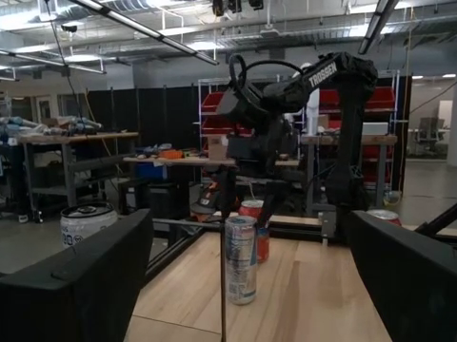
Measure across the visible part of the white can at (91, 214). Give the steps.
Real size: about 5.8 cm
Edge pixels: (61, 231), (111, 204)
Size in the image = sqrt((111 - 61)^2 + (231 - 204)^2) = 57 px
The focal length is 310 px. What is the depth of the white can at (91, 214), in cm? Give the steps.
Depth = focal length * real size / size in the image = 310 * 5.8 / 57 = 31.5 cm
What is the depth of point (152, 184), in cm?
312.1
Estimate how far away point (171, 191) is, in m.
3.021
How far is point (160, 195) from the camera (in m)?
3.008
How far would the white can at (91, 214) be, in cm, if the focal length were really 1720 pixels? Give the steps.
Depth = focal length * real size / size in the image = 1720 * 5.8 / 57 = 175.0 cm
